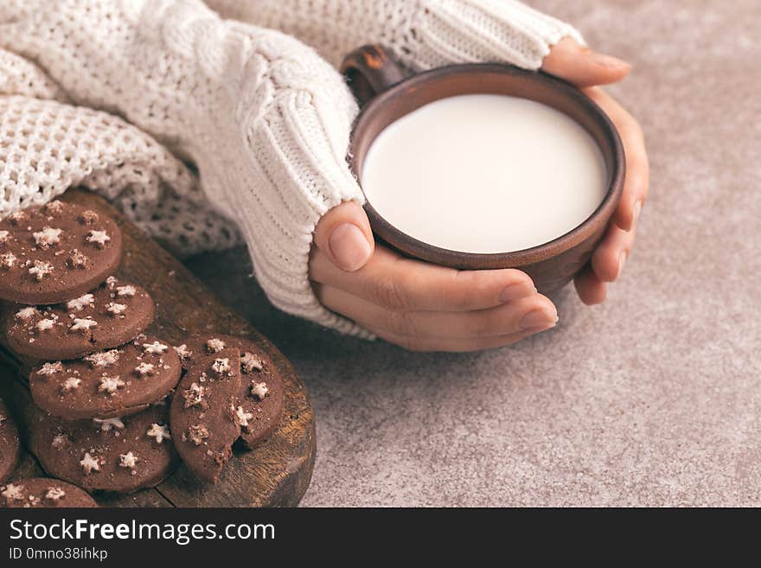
| the brown clay cup at (489, 79) depth (from camera) (inches) | 25.7 |
| lens-to-spot at pixel (220, 28) distance (inches) | 26.7 |
| the chocolate cookie at (107, 380) depth value (inches) | 22.4 |
